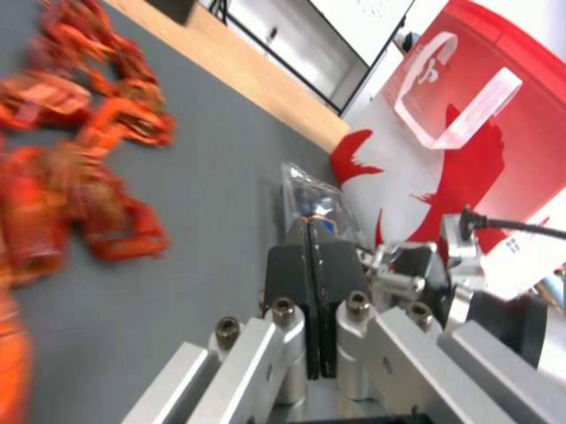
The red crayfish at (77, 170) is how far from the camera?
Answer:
18.1 cm
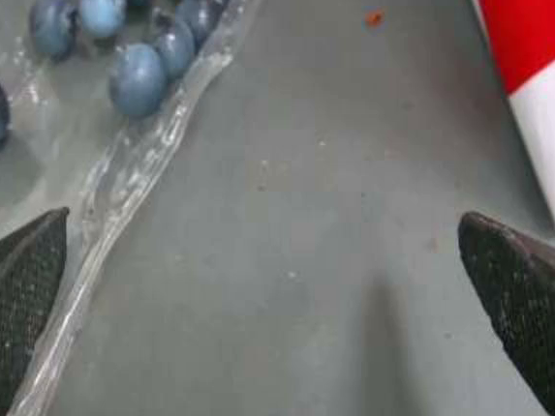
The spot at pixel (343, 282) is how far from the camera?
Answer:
14.8 cm
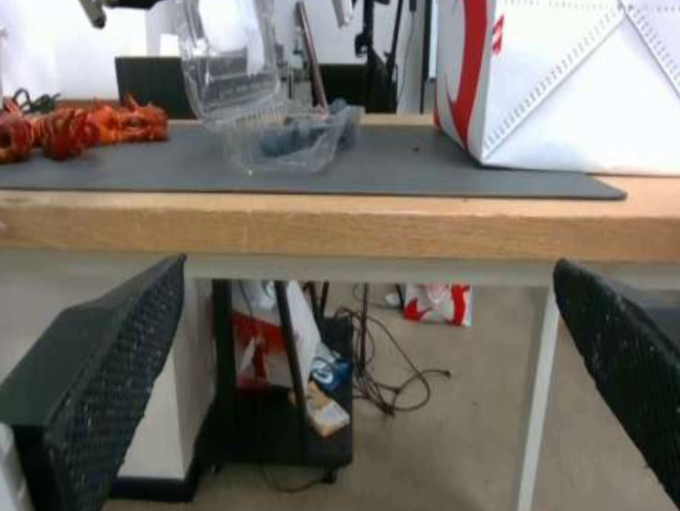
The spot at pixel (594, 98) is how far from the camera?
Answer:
34.8 cm
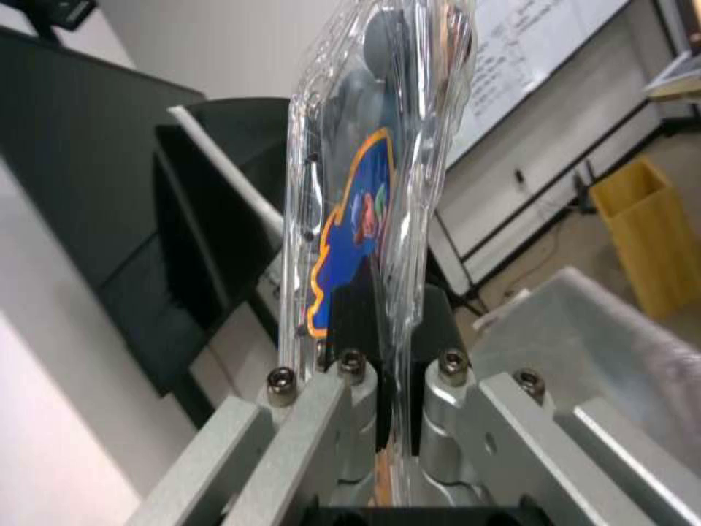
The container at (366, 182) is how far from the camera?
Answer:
14.1 cm
